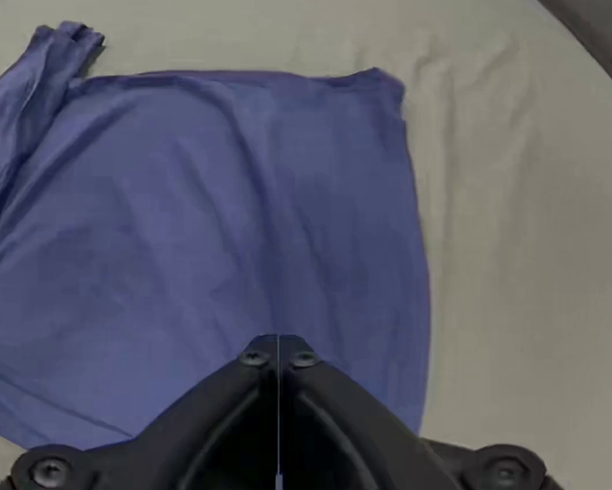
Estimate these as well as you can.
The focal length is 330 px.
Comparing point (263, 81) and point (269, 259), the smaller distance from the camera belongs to point (269, 259).
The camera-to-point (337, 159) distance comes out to 25.9 centimetres.
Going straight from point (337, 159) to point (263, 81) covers 12.1 centimetres.
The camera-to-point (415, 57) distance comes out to 35.4 centimetres.
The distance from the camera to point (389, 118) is 28.8 centimetres.
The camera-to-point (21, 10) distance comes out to 42.7 centimetres.
